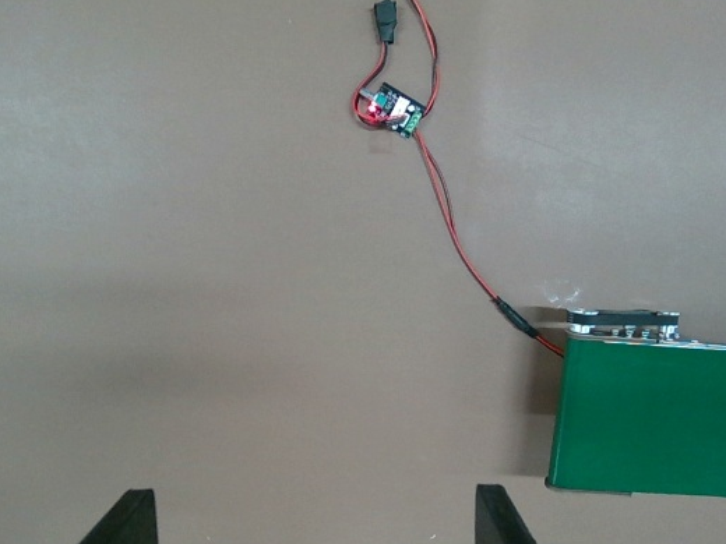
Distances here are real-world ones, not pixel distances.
- How far does point 274,109 sit from point 503,413?
- 39.6 cm
- what is distance of point 612,290 to the camera
- 56.9 cm
- Report the point-to-point distance between point 246,154 and point 412,24.
- 20.5 cm
- depth from camera for point 503,413
- 58.0 cm
